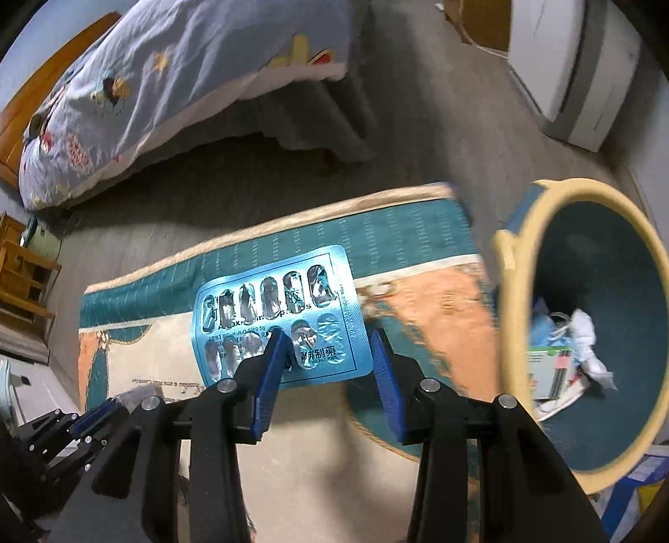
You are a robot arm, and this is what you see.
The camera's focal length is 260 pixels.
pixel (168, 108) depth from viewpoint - 29 centimeters
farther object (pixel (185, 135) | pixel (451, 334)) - Pixel (185, 135)
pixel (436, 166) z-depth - 49 centimeters
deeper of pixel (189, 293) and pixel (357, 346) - Pixel (189, 293)
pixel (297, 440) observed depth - 16 centimeters
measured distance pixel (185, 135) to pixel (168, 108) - 13 centimeters
